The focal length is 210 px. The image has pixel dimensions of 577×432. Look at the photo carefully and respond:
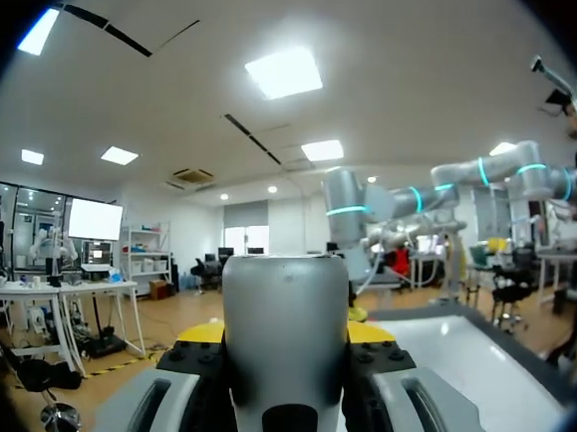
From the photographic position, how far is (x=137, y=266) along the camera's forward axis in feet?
11.26

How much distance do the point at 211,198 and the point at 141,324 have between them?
3.74m

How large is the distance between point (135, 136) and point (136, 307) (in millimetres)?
2358

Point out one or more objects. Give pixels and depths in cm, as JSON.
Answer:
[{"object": "probe", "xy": [285, 343], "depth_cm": 6.3}]

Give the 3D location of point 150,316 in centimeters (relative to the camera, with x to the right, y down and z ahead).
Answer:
(-213.0, 149.0, 247.0)

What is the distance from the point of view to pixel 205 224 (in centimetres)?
557.8

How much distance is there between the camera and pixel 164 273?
405.8 cm

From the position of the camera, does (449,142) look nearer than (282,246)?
Yes

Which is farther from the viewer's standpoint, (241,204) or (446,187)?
(241,204)

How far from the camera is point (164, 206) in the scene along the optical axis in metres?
4.58

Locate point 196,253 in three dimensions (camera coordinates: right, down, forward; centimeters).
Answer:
(-244.5, 96.4, 519.4)

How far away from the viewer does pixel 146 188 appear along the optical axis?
418.8cm

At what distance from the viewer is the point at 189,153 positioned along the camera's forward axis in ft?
10.38

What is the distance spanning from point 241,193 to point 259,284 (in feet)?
17.36

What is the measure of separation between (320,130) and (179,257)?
432.1cm

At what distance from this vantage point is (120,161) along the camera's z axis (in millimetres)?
2778

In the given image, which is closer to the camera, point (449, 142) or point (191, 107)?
point (191, 107)

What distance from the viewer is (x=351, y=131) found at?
2.82 meters
